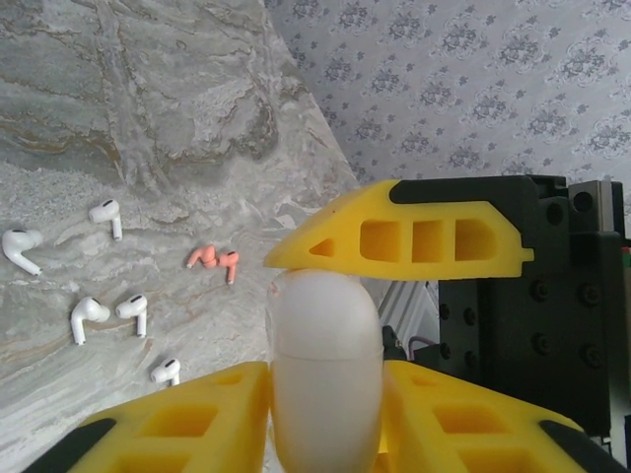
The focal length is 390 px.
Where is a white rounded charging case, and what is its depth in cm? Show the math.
Location: (323, 365)
Edges: (272, 373), (381, 370)
Apparent span = √((381 - 272)² + (373 - 370)²) = 109 px
Physical span ≈ 2.1 cm
Depth = focal length · physical span / apparent span = 390 · 2.1 / 109 = 7.5 cm
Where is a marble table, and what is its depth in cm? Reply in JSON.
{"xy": [148, 118], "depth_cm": 36.9}
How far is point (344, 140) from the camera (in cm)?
72.7
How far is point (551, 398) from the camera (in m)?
0.111
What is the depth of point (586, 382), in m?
0.102
